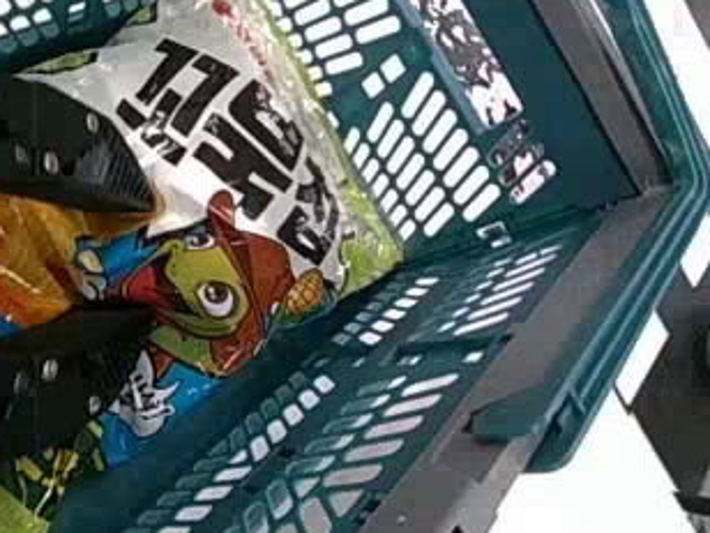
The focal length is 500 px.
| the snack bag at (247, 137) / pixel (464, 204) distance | 15.3 cm |
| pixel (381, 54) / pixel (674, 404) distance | 205.6 cm |
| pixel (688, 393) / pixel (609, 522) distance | 189.0 cm |
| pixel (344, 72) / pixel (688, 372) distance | 215.8 cm |
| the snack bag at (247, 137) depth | 20.7 cm |
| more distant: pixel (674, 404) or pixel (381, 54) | pixel (674, 404) |
